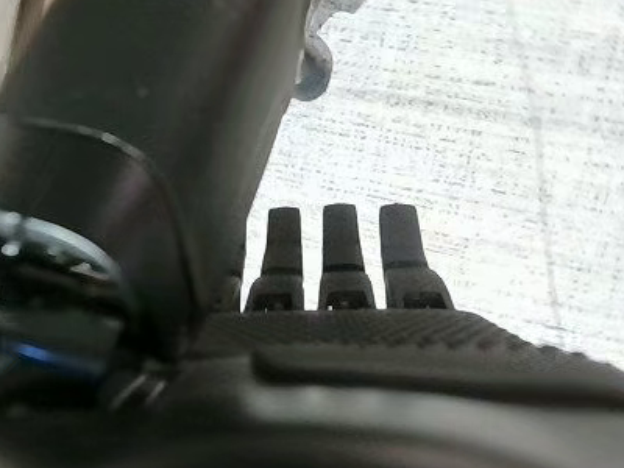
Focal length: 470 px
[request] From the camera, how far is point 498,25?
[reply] 56.6 centimeters.
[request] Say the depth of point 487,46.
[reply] 57.1 centimeters.
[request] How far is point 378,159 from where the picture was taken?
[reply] 61.0 centimeters.
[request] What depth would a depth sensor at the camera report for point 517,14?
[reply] 56.2 centimeters.
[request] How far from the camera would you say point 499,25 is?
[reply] 56.6 centimeters.
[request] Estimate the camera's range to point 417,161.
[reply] 60.6 centimeters.
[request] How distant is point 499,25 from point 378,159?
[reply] 20.9 centimeters.
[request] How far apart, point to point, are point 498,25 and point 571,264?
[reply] 30.3 centimeters.
